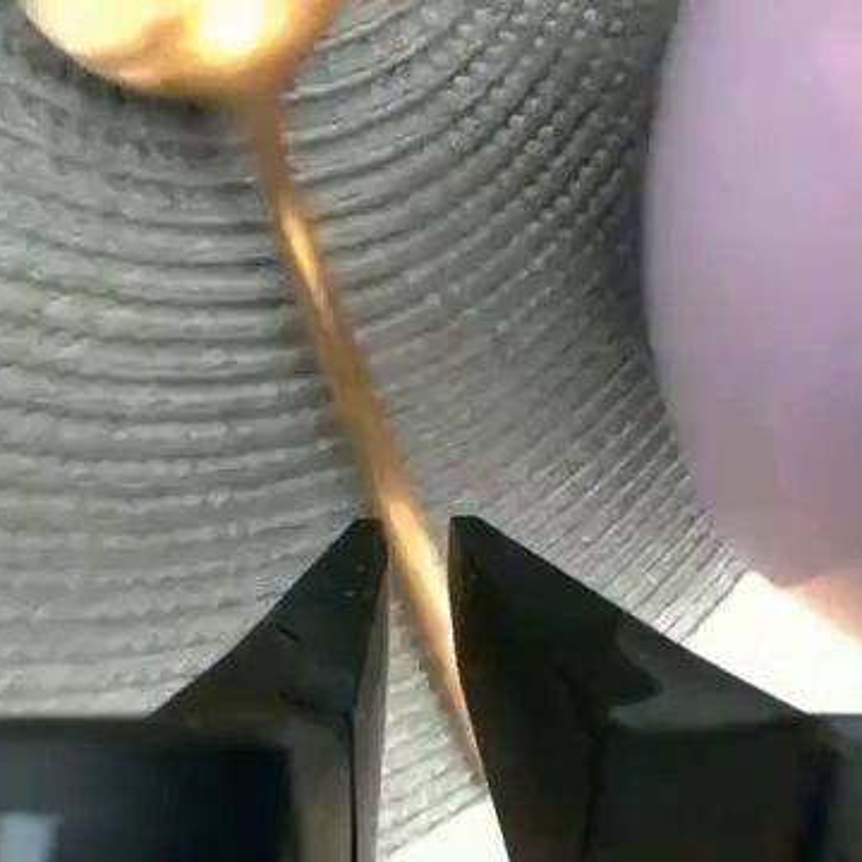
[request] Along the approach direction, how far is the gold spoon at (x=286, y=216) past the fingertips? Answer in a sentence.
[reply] Along the tool axis, the gold spoon at (x=286, y=216) sits beyond the tool tip by 18 mm.
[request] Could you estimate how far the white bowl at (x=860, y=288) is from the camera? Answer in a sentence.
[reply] From the lens, the white bowl at (x=860, y=288) is about 80 mm away.
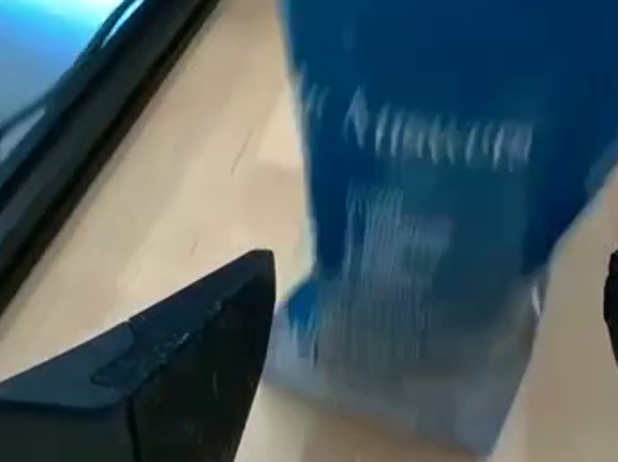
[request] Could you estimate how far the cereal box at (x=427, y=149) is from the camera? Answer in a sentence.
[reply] From the lens, the cereal box at (x=427, y=149) is about 84 mm away.
